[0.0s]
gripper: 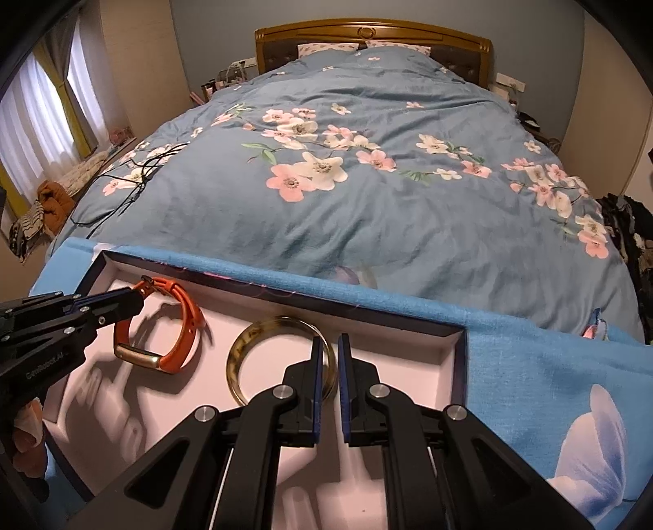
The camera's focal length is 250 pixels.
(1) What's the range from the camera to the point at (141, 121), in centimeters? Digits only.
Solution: 143.0
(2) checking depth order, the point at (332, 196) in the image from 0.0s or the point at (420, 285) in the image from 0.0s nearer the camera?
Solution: point at (420, 285) in the image from 0.0s
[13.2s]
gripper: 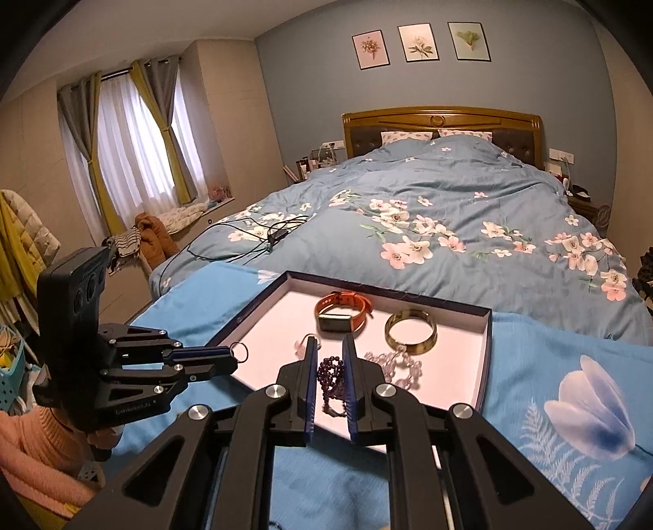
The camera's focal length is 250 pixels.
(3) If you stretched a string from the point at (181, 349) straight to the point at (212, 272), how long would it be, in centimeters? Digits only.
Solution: 35.9
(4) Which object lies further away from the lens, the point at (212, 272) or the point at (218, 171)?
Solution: point at (218, 171)
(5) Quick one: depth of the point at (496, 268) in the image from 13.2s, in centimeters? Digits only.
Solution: 49.0
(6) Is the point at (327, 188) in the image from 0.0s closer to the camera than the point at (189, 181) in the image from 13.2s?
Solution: yes
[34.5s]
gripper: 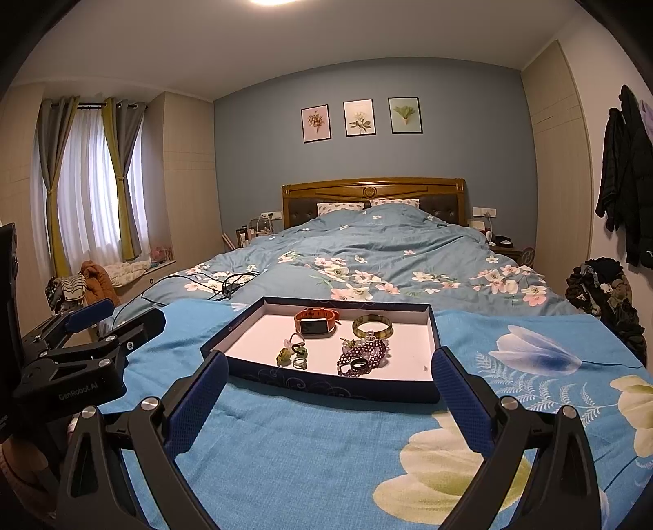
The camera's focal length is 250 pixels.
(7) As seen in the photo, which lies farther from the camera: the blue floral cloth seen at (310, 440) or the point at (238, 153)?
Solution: point at (238, 153)
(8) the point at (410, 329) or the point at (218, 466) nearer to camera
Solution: point at (218, 466)
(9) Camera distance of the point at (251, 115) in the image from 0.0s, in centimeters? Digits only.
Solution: 47.3
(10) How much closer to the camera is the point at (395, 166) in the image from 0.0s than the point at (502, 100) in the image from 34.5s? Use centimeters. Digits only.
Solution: 106.2
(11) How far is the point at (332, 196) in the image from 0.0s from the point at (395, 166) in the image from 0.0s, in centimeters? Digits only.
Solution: 17.6
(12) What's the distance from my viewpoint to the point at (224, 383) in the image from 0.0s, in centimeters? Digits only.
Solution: 13.0
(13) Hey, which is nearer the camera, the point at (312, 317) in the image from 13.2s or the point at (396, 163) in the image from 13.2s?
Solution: point at (312, 317) in the image from 13.2s
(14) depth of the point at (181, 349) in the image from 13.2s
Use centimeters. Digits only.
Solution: 17.3
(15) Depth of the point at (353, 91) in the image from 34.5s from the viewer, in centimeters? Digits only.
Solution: 195.3
